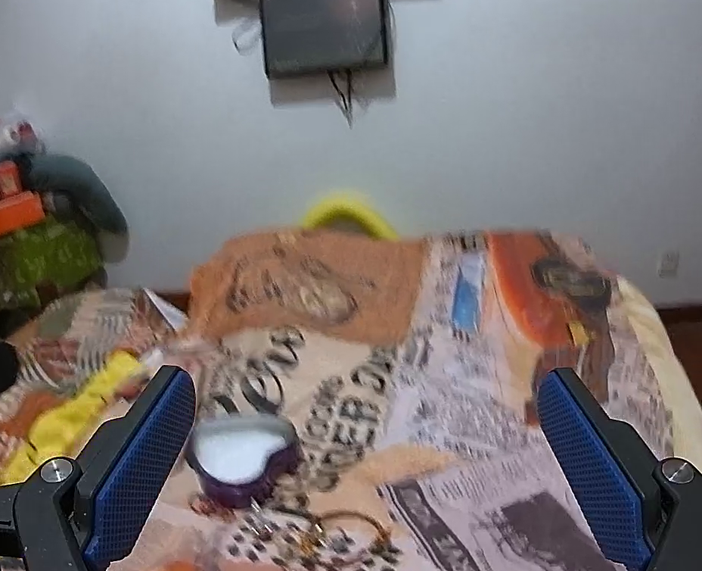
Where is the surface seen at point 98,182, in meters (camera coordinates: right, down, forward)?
(-0.971, -0.379, 1.577)

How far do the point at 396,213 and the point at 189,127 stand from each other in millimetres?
812

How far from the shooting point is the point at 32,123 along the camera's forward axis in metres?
1.63

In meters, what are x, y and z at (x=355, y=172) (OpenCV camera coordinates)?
(0.013, -0.379, 1.540)

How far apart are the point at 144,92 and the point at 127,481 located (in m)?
1.78

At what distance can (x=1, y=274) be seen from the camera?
1.40m

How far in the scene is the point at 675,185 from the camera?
4.490ft

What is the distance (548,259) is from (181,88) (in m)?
1.37

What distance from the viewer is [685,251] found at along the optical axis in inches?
57.48

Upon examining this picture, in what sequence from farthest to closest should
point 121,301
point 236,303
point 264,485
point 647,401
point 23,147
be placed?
point 23,147 → point 121,301 → point 236,303 → point 647,401 → point 264,485

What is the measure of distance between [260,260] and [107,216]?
1.19m

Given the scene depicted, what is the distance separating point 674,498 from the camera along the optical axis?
6.9 cm

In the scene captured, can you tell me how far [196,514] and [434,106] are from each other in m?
1.37

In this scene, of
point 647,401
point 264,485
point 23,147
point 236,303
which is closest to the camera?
point 264,485

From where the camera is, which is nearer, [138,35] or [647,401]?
[647,401]

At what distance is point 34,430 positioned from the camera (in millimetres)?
539

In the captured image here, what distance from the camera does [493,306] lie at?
0.77 m

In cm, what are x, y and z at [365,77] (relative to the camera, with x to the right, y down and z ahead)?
(4.6, -66.7, 140.5)

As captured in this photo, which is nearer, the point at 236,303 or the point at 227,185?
the point at 236,303

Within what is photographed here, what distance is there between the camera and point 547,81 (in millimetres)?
1315

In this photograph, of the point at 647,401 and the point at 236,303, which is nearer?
the point at 647,401

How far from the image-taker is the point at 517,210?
150.7 centimetres

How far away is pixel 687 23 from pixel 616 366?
4.592ft
